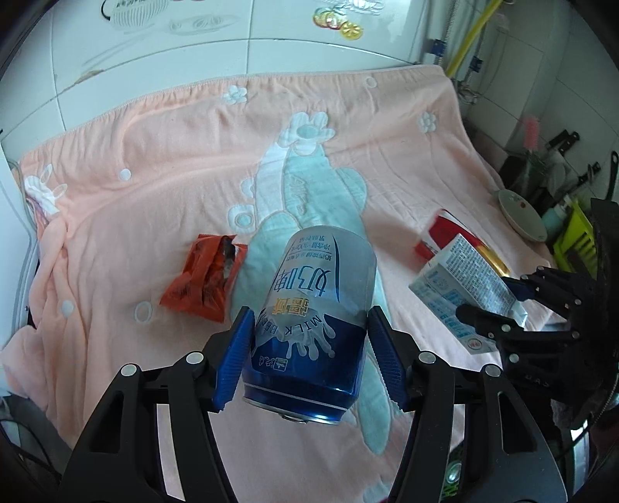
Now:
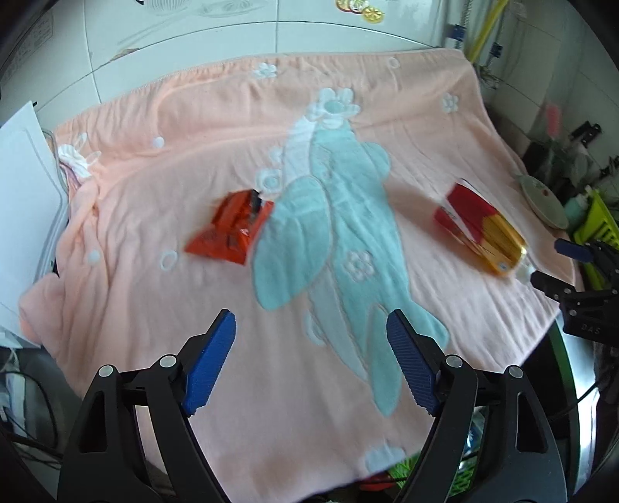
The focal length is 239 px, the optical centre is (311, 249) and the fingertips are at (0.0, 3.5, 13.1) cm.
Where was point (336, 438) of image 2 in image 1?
[333, 482]
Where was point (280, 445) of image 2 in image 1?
[281, 492]
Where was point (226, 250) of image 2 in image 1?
[202, 306]
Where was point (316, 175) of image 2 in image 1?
[291, 210]
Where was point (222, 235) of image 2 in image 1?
[196, 288]
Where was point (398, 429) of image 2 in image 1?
[391, 465]
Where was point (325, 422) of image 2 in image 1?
[321, 469]
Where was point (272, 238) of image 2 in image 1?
[249, 286]
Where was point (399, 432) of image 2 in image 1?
[392, 468]
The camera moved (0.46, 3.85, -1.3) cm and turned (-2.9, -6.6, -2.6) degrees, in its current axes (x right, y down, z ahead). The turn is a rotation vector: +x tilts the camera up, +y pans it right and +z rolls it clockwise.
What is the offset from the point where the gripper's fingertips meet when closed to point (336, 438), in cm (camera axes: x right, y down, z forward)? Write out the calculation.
In image 1: (333, 482)
Lens distortion: too large to triangulate
Depth by eye ≈ 15.5 cm
Right of the camera ≈ 2.1 cm
Down from the camera ≈ 16.0 cm
From the fingertips = (right, down, depth) - fingertips = (2.1, 16.0, 15.5) - (0.0, 3.5, 13.1) = (2.1, 12.5, 2.4) cm
Between the fingers? no
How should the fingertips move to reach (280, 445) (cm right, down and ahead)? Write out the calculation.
In image 1: (281, 492)
Lens distortion: too large to triangulate
Depth by eye ≈ 15.0 cm
Right of the camera ≈ -2.6 cm
Down from the camera ≈ 16.4 cm
From the fingertips = (right, down, depth) - fingertips = (-2.6, 16.4, 15.0) - (0.0, 3.5, 13.1) = (-2.6, 12.9, 1.9) cm
Between the fingers? no
